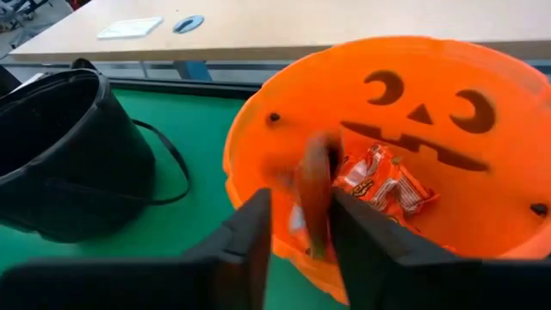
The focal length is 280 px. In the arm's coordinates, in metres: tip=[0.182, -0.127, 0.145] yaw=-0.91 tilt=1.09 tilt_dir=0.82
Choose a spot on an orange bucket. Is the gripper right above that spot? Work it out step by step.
Orange bucket: pixel (482, 147)
Spot straight below the gripper: (343, 298)
Offset right in the picture ≈ 0.114 m
Offset up in the picture ≈ 0.071 m
Picture right, in the arm's axes = (cos(yaw), sin(yaw)) = (cos(-0.91), sin(-0.91)) = (0.614, -0.790)
Picture up, in the arm's axes = (-sin(yaw), cos(yaw)) = (0.790, 0.614)
Move = offset right · picture right + offset up · picture up = 0.114 · (0.614, -0.790) + 0.071 · (0.790, 0.614) = (0.126, -0.046) m
Goal = tip + move = (0.182, -0.127) + (0.126, -0.046) = (0.308, -0.173) m
Distance to move = √(0.126² + (-0.046)²) = 0.134 m
Lined up (within 0.02 m)? 0.134 ≥ 0.02, so no
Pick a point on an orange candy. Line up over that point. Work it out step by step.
Orange candy: pixel (314, 202)
Spot straight below the gripper: (343, 298)
Offset right in the picture ≈ 0.006 m, after correcting for the viewing angle (in raw pixels, the point is left of the landing spot)
Offset up in the picture ≈ -0.006 m, after correcting for the viewing angle (in raw pixels, the point is above the landing spot)
Picture right, in the arm's axes = (cos(yaw), sin(yaw)) = (cos(-0.91), sin(-0.91)) = (0.614, -0.790)
Picture up, in the arm's axes = (-sin(yaw), cos(yaw)) = (0.790, 0.614)
Move = offset right · picture right + offset up · picture up = 0.006 · (0.614, -0.790) + (-0.006) · (0.790, 0.614) = (-0.001, -0.008) m
Goal = tip + move = (0.182, -0.127) + (-0.001, -0.008) = (0.181, -0.135) m
Distance to move = √((-0.001)² + (-0.008)²) = 0.008 m
Lined up to begin with (within 0.02 m)? 0.008 < 0.02, so yes
